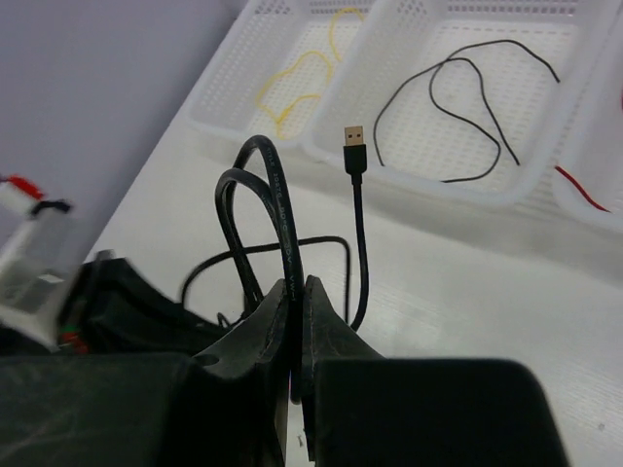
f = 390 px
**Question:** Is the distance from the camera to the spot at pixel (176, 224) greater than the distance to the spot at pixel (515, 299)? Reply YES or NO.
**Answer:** YES

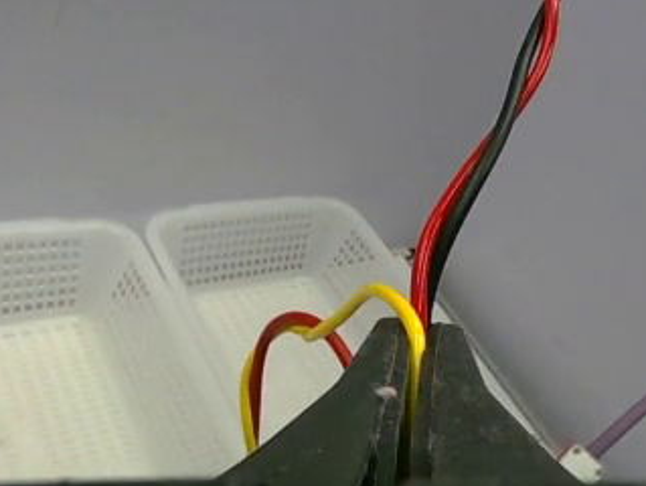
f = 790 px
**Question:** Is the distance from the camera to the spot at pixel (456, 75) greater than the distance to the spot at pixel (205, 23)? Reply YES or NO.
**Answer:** YES

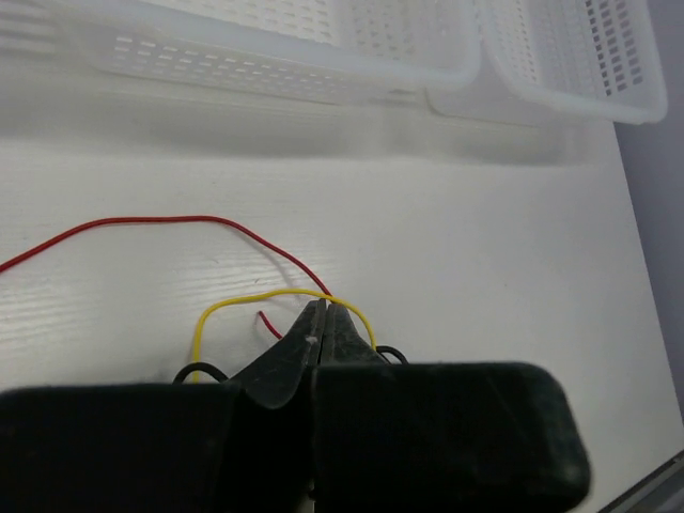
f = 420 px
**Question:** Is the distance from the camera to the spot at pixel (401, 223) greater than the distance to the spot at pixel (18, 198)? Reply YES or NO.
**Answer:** YES

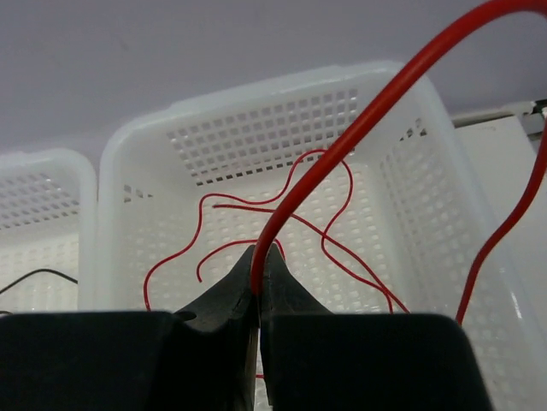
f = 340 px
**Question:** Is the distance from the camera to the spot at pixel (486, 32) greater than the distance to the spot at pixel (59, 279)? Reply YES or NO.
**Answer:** NO

